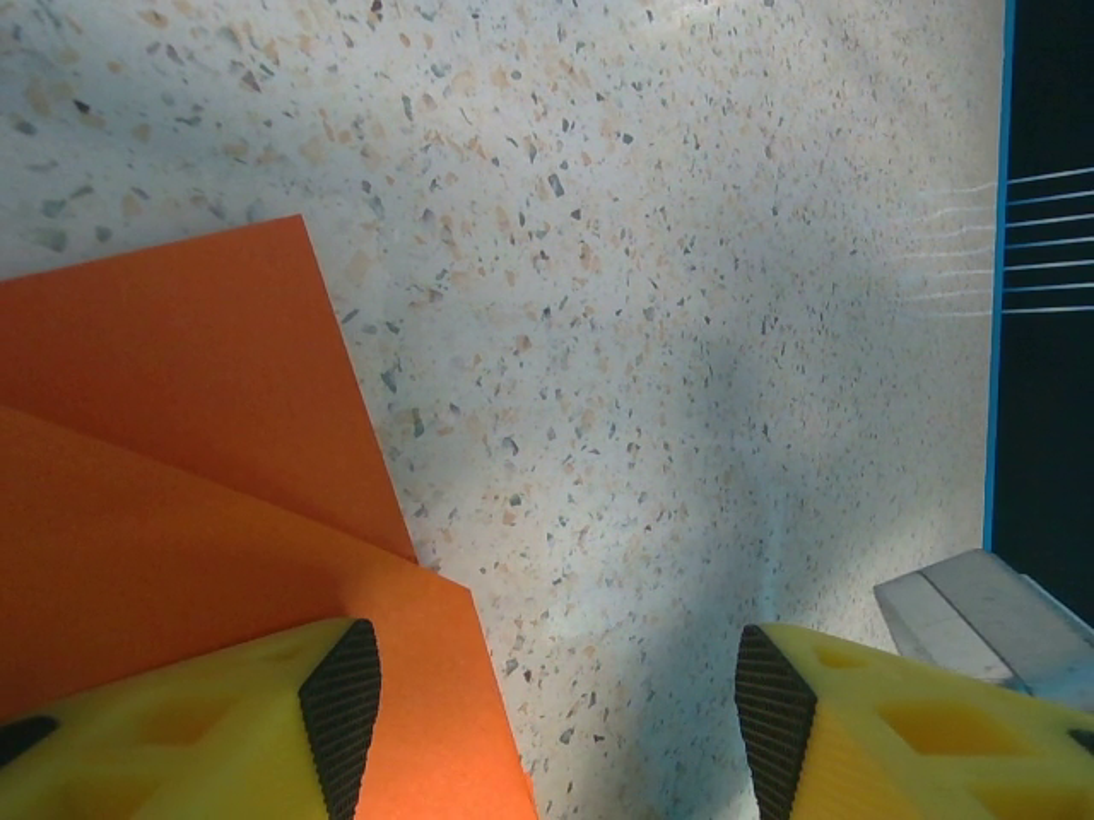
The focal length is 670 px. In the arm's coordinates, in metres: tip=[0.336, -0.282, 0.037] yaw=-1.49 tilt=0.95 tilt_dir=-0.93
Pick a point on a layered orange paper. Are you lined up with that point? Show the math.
Layered orange paper: at (154, 554)
Spot straight below the gripper: (449, 616)
Gap right in the image ≈ -0.044 m
Gap up in the image ≈ 0.019 m
Image right, in the arm's axes = (cos(yaw), sin(yaw)) = (cos(-1.49), sin(-1.49)) = (0.081, -0.997)
Image up, in the arm's axes = (-sin(yaw), cos(yaw)) = (0.997, 0.081)
Move = gap right * image right + gap up * image up = -0.044 * (0.081, -0.997) + 0.019 * (0.997, 0.081) = (0.015, 0.045) m
Target = tip + move = (0.336, -0.282) + (0.015, 0.045) = (0.351, -0.237) m
Length of the move = sqrt(0.015^2 + 0.045^2) = 0.047 m
Lined up (within 0.02 m)? 0.047 >= 0.02, so no
